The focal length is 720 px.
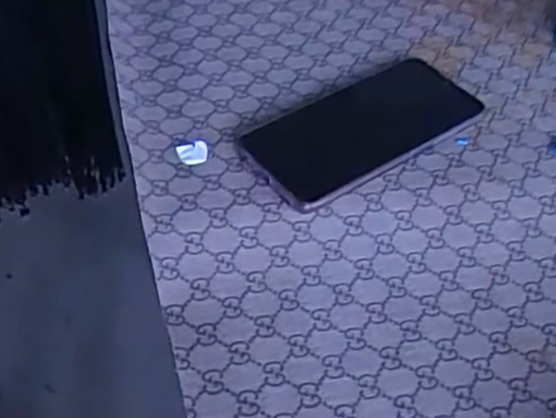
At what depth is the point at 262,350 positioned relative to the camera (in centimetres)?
37.4

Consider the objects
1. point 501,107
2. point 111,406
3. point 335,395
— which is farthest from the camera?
point 111,406

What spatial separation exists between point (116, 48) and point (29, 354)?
2.507ft

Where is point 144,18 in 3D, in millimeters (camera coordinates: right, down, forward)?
(-98, -140, 535)

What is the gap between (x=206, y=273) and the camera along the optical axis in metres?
0.397

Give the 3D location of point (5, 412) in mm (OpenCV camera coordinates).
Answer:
(-408, 305, 1098)

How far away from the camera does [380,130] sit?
443 mm

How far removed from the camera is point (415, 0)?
0.550 metres

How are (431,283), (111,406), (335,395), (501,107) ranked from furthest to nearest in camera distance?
(111,406), (501,107), (431,283), (335,395)

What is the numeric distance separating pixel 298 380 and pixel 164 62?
0.814 feet

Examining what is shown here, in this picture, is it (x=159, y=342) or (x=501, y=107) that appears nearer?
(x=501, y=107)

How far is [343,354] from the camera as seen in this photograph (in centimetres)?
37.5

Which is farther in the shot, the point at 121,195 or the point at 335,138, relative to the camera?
the point at 121,195

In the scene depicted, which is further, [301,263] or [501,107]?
[501,107]

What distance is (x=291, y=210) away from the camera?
0.413 meters

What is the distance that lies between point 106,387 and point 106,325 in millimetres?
96

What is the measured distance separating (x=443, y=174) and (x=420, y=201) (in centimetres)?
2.5

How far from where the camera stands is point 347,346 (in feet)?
1.239

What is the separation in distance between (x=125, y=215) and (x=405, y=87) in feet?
2.508

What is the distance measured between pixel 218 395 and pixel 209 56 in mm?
245

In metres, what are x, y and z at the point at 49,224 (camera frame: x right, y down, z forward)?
(-0.357, 0.024, 1.144)

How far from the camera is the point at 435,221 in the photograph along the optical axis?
1.375ft

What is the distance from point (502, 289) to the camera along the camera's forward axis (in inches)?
15.76
